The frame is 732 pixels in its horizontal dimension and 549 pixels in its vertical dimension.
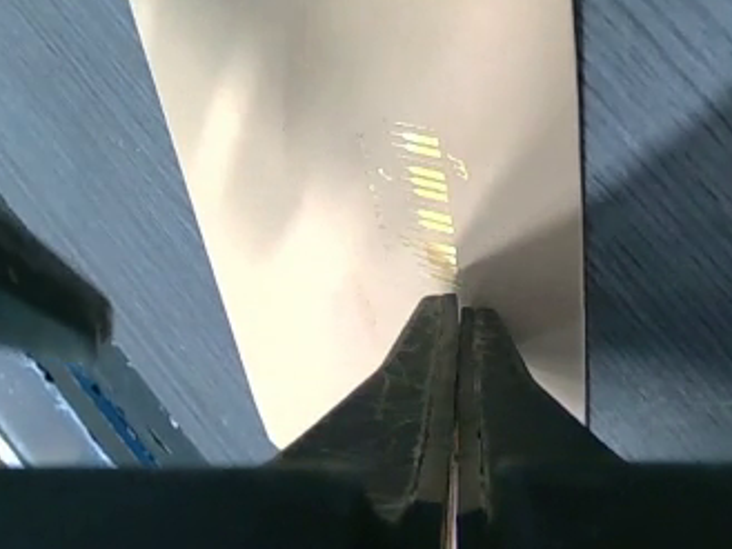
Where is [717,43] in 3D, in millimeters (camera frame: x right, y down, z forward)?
(38, -25, 90)

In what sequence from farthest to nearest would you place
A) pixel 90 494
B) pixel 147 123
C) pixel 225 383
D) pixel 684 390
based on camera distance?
pixel 225 383 > pixel 147 123 > pixel 684 390 > pixel 90 494

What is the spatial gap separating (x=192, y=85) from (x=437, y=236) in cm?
6.8

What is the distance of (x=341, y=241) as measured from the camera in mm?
168

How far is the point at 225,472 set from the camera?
36 millimetres

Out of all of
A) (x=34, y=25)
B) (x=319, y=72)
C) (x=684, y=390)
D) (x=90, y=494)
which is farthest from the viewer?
(x=34, y=25)

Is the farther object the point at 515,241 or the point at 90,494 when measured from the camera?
the point at 515,241

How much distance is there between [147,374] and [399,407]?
0.775ft

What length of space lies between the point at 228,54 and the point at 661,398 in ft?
0.32

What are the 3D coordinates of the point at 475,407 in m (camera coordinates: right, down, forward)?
(0.012, 0.015, 0.097)

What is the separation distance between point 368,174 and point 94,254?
0.552ft

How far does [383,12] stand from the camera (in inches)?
4.92

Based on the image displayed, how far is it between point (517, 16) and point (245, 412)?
183 mm

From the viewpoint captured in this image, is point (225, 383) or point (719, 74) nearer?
point (719, 74)

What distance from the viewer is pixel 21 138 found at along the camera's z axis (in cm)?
28.6

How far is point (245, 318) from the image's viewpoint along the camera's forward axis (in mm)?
225

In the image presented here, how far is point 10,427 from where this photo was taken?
577 mm

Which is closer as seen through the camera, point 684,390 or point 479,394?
point 479,394

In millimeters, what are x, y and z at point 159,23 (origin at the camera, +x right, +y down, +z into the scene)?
(-41, -51, 178)

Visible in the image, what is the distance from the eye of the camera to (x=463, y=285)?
0.479ft

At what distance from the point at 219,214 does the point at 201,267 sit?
1.25 inches

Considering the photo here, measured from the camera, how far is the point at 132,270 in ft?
0.90

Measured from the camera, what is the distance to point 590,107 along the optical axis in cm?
10.8
